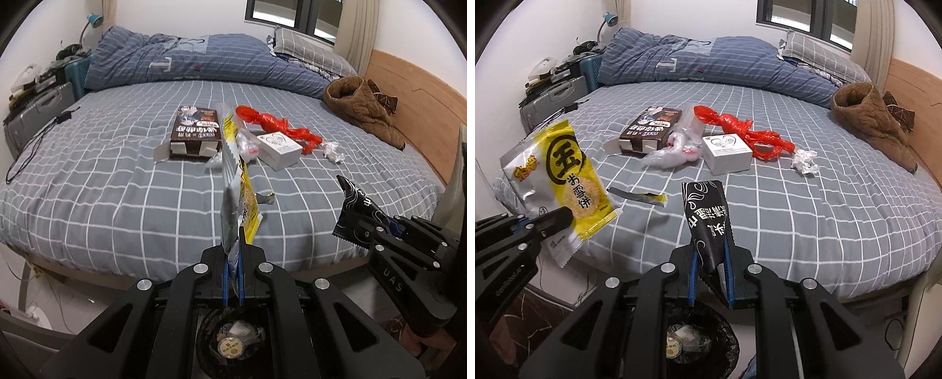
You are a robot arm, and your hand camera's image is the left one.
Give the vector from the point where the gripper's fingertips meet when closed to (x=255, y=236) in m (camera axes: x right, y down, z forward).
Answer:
(0.032, 0.024, 0.102)

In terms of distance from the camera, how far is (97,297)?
0.499 m

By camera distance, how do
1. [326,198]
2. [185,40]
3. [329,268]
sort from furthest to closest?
[185,40], [329,268], [326,198]

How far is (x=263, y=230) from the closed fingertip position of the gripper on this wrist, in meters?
0.116

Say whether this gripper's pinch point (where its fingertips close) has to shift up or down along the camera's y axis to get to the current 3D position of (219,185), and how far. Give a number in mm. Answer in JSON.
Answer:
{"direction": "up", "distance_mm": 44}

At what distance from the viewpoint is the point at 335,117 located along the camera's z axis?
27.34 inches

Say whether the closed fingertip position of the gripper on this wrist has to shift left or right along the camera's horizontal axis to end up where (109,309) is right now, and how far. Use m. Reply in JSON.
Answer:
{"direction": "left", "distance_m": 0.046}

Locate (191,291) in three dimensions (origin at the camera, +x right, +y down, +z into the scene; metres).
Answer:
(-0.016, 0.039, 0.061)

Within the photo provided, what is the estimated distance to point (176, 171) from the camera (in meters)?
0.289

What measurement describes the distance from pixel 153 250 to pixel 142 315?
0.592 feet

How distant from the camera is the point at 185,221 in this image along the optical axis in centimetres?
22.9

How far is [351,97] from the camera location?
0.616 m

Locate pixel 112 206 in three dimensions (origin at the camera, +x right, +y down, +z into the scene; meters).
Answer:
(-0.176, 0.022, 0.223)

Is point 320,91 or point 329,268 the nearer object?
point 329,268

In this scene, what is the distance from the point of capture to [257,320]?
1.622ft

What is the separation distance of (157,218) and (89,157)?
0.235m

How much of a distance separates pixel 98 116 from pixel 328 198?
700 millimetres

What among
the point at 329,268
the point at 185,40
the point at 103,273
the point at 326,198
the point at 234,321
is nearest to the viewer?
the point at 103,273

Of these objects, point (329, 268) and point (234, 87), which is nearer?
point (329, 268)

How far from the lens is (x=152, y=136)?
0.371 m

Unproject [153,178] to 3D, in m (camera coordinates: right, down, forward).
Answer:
(-0.123, -0.020, 0.264)

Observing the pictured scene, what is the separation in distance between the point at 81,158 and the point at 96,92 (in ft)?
2.557

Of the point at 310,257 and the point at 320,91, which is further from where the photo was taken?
the point at 320,91

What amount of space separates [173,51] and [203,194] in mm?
926

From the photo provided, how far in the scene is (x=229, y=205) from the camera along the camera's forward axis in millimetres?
78

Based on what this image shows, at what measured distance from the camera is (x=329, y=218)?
0.839 ft

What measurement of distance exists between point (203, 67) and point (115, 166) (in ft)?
2.561
